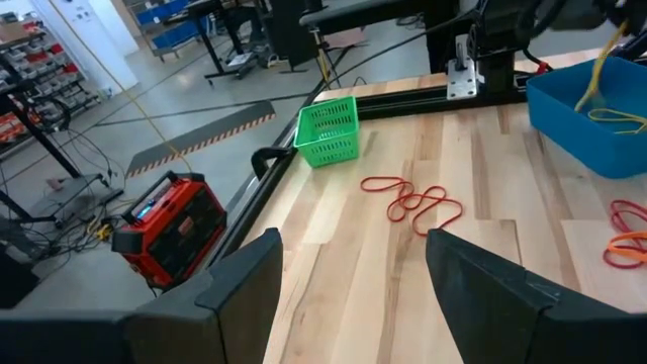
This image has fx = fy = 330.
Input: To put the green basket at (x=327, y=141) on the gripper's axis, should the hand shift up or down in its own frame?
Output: down
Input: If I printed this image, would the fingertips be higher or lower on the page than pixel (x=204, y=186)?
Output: lower
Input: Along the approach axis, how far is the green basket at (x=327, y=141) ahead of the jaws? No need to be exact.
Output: 0.44 m
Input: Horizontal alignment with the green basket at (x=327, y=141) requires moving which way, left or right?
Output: left
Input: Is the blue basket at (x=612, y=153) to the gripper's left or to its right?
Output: right
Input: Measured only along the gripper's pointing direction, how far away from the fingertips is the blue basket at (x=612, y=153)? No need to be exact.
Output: 0.25 m
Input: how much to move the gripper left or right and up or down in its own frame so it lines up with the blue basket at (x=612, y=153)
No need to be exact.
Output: 0.30 m to the right, then 0.03 m down
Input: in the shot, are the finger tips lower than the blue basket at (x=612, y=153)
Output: yes
